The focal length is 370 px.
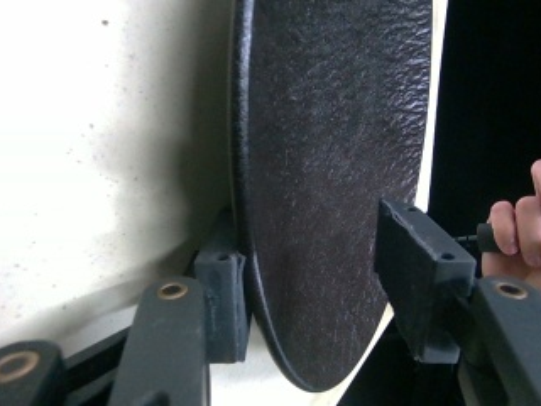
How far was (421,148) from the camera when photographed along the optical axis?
0.240m

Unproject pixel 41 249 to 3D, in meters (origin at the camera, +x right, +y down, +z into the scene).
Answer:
(-0.040, 0.008, 0.067)

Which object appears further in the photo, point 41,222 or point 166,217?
point 166,217

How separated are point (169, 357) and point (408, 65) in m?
0.206

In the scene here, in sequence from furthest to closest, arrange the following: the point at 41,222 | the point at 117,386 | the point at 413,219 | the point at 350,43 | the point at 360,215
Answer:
1. the point at 360,215
2. the point at 350,43
3. the point at 413,219
4. the point at 41,222
5. the point at 117,386

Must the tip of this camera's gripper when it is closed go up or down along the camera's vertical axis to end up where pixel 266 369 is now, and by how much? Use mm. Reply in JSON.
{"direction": "down", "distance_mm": 60}

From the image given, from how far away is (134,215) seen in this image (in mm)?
83

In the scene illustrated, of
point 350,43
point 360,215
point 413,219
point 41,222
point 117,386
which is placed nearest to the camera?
point 117,386

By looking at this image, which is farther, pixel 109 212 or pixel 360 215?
pixel 360 215

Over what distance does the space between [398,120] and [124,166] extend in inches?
6.84

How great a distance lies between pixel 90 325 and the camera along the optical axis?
0.077 m

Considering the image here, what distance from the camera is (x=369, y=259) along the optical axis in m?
0.195

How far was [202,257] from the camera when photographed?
68 millimetres

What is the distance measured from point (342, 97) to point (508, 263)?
236 mm

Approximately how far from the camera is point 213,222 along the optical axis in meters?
0.095

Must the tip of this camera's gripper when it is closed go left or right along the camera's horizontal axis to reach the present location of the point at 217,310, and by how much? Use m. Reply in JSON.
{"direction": "left", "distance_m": 0.025}

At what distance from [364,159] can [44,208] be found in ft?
0.472

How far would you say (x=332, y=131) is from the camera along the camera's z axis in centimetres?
13.3

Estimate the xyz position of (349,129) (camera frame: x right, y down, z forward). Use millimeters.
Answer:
(34, -32, 159)

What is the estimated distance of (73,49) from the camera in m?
0.066

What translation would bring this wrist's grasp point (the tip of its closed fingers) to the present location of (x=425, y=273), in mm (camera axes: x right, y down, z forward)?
(17, 7, -38)

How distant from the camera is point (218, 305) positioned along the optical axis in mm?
67

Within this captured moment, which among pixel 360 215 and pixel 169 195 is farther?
pixel 360 215

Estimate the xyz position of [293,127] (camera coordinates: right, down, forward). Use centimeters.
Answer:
(0.6, -2.0, 9.7)

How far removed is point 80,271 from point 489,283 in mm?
79

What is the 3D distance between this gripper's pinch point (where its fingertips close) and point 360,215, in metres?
0.076
